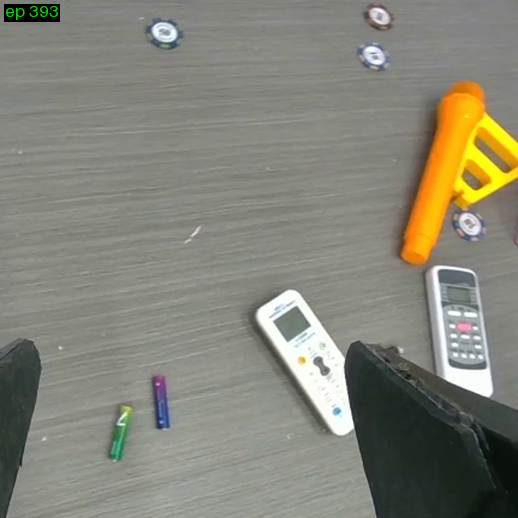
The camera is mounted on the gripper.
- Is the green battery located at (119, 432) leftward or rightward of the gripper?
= left
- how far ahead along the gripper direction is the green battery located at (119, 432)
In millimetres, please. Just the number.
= 96
